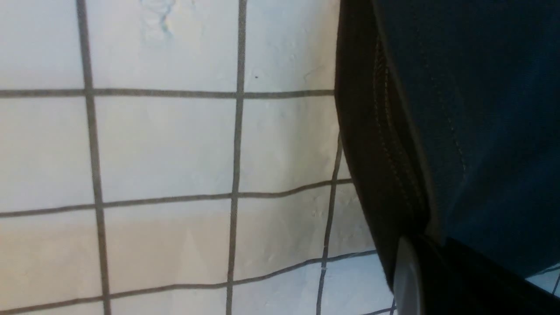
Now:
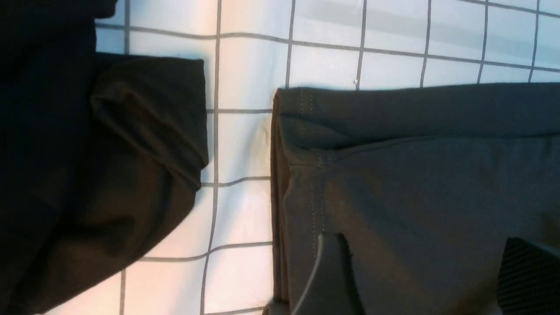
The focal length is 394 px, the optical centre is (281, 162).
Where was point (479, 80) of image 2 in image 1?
out of view
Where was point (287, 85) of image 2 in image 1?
out of view
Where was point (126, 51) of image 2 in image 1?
out of view
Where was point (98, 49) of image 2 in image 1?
out of view
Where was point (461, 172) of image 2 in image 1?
out of view
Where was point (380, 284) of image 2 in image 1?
out of view
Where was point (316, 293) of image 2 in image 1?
on the gripper
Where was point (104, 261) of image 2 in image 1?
out of view
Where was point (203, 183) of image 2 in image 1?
out of view
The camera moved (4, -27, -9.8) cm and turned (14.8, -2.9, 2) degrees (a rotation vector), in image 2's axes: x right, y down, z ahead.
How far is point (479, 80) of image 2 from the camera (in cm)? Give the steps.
In image 1: out of view, so can't triangulate
Depth by eye ≈ 27.6 cm
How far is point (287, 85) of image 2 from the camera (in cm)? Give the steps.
In image 1: out of view, so can't triangulate
Depth by eye ≈ 22.8 cm
